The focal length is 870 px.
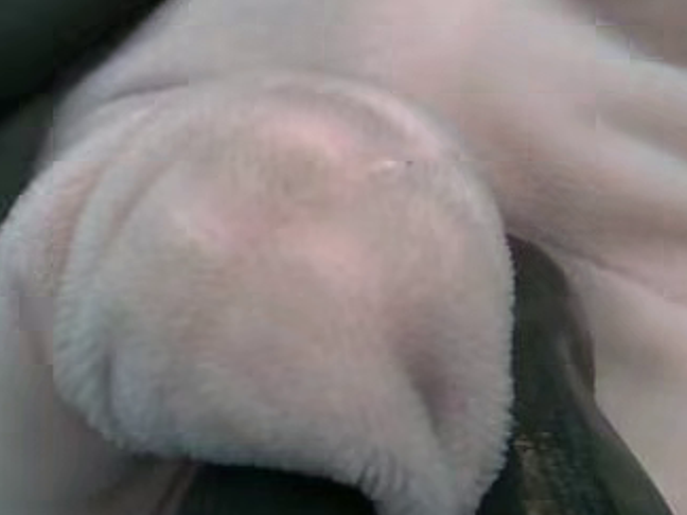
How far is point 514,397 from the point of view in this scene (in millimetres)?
61

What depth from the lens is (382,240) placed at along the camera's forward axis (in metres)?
0.060

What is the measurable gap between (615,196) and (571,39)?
0.019 meters

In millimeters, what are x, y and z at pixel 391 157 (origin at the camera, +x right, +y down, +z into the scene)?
(4, -7, 64)

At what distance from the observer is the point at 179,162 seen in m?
0.066

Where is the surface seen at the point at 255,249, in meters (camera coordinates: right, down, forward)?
(-0.006, -0.001, 0.059)

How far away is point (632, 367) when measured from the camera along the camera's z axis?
3.75 inches

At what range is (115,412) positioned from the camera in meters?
0.062

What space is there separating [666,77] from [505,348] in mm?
55

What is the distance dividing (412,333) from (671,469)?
1.91 inches

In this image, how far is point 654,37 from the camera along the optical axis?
0.341 feet

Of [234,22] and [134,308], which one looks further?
[234,22]

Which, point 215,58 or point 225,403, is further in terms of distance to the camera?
point 215,58

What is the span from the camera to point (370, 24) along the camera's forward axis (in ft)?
0.316

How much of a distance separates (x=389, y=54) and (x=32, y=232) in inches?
1.71

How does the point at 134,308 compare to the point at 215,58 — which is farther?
the point at 215,58

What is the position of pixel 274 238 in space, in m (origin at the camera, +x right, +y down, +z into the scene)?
(-0.005, -0.001, 0.059)

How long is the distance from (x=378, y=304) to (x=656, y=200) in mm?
54

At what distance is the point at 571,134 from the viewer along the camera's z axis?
97 mm

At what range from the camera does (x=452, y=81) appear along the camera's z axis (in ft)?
0.307

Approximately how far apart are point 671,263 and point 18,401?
0.236ft
